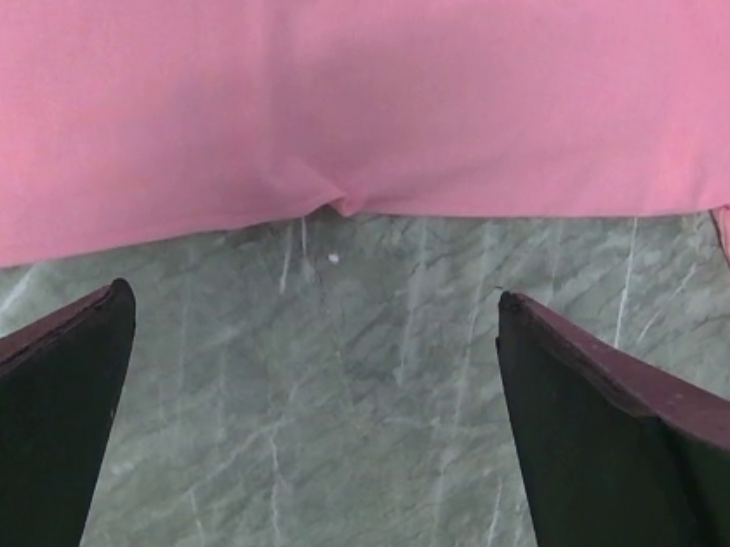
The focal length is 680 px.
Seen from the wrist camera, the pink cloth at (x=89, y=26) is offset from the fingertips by 7.4 cm to the left.
